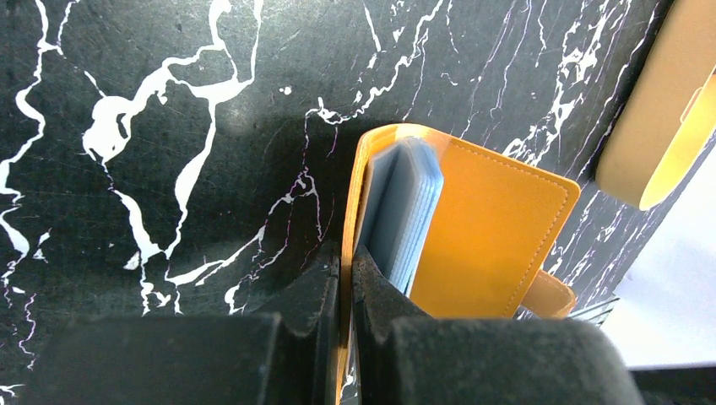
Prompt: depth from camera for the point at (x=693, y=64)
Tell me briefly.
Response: The depth of the point at (x=693, y=64) is 248 mm.

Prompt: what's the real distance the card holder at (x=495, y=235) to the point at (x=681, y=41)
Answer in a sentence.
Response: The card holder at (x=495, y=235) and the point at (x=681, y=41) sit about 223 mm from each other.

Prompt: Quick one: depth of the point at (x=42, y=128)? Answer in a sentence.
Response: The distance between the lens and the point at (x=42, y=128) is 99 mm.

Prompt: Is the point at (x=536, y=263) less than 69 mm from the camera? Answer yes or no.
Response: no

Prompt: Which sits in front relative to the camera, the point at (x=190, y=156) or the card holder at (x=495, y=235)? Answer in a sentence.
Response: Measured from the camera, the closer of the point at (x=190, y=156) and the card holder at (x=495, y=235) is the point at (x=190, y=156).

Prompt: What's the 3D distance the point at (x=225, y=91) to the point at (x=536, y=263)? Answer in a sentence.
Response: Measured point to point, the point at (x=225, y=91) and the point at (x=536, y=263) are 147 mm apart.

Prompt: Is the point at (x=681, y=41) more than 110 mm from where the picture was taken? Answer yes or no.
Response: yes

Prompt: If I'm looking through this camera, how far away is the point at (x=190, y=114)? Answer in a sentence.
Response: Judging by eye, the point at (x=190, y=114) is 118 mm from the camera.

